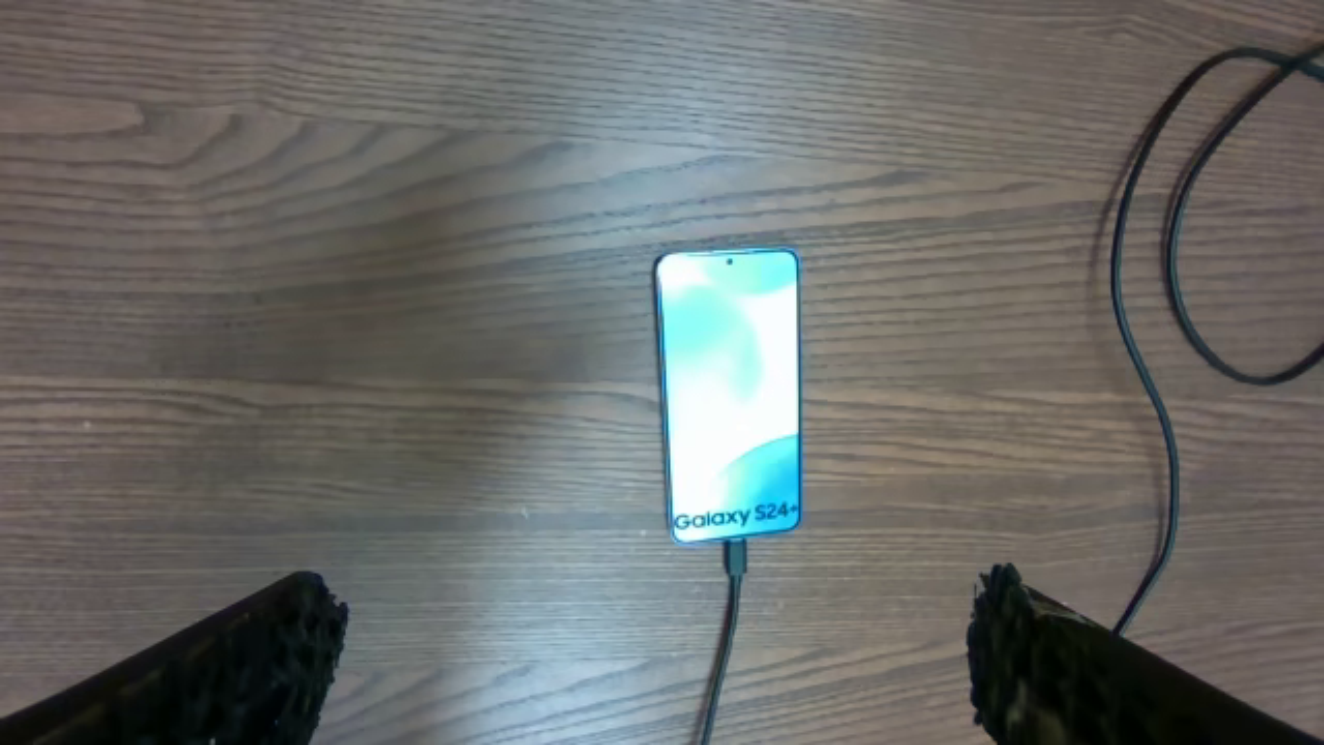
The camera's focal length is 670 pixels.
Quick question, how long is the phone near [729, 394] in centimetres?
In real life, the phone near [729, 394] is about 15.6 cm long.

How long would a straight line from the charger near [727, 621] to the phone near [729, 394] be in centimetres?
The real-world distance between the charger near [727, 621] and the phone near [729, 394] is approximately 14.0 cm.

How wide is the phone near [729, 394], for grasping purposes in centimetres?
Width-wise, the phone near [729, 394] comes in at 7.4 cm.

